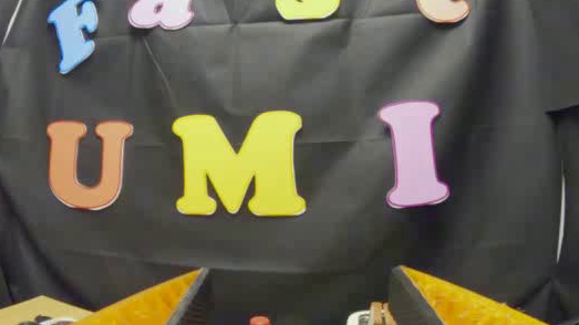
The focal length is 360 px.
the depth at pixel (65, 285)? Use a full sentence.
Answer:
In camera coordinates, pixel (65, 285) has a depth of 35.4 inches.
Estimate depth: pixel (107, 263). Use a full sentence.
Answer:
Pixel (107, 263) lies at roughly 35.4 inches from the camera.
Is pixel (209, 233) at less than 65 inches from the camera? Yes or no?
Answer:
Yes
